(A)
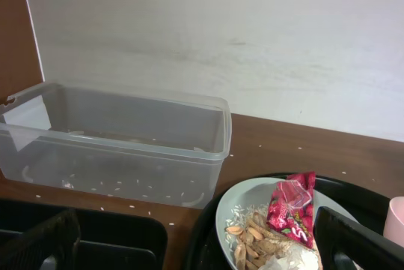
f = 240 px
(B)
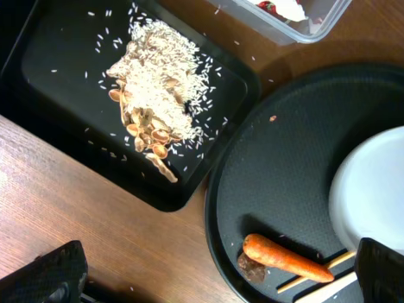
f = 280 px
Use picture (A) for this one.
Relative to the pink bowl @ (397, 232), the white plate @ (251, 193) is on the left in the image.
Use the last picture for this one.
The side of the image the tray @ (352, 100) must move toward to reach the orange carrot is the left.
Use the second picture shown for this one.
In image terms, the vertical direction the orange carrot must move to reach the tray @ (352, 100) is up.
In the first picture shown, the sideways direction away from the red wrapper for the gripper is left.
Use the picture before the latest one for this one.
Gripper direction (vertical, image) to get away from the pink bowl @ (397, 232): up.
